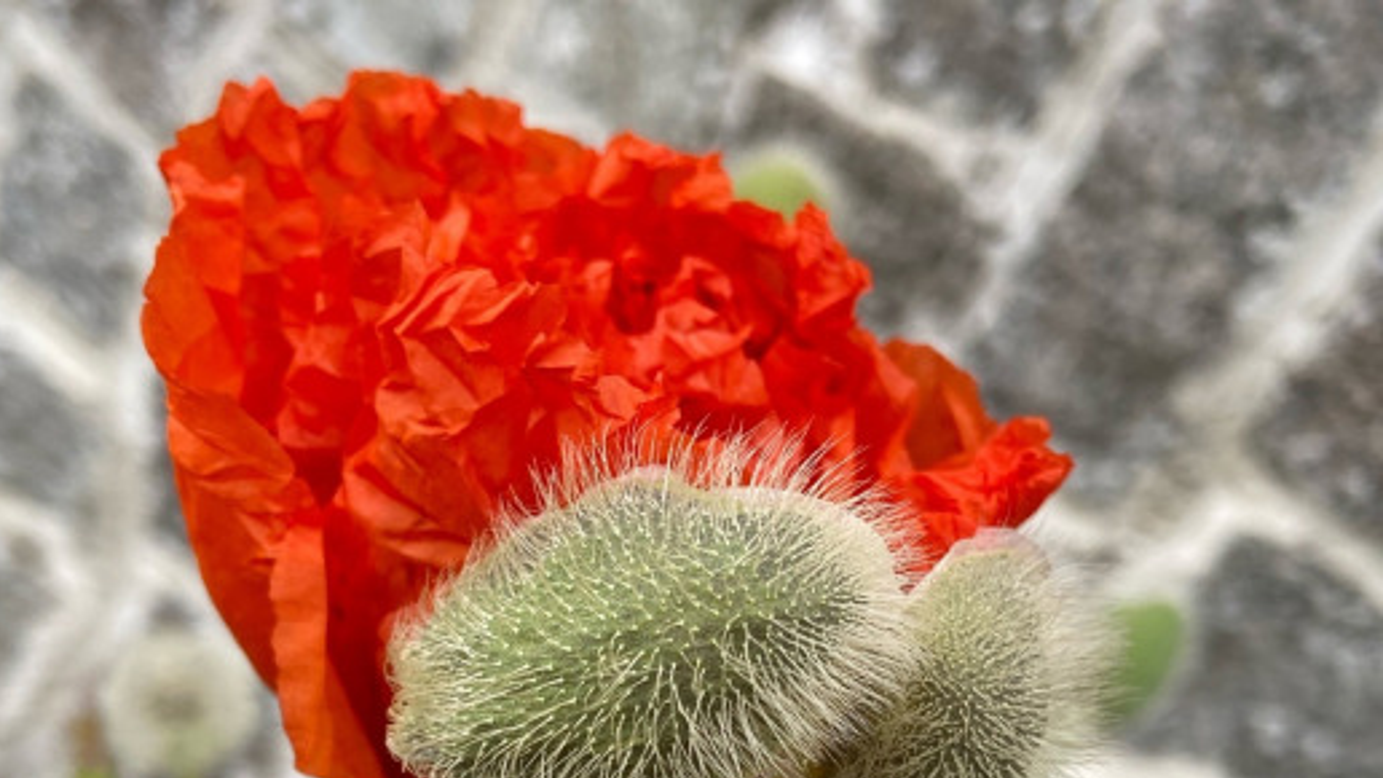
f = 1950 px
Input: Who's farther from the camera here, pixel (258,151) or pixel (518,674)? Reply in plain English.
Output: Looking at pixel (258,151) and pixel (518,674), the one further back is pixel (258,151).
Input: What's the length of the vector from the red poppy flower at pixel (483,363) to pixel (221,347)? Reply in plain English.
Output: The Euclidean distance from the red poppy flower at pixel (483,363) to pixel (221,347) measures 2.3 centimetres.
Input: Estimate depth: the red poppy flower. Reply in plain English.
Output: The camera depth at the red poppy flower is 13.8 centimetres.
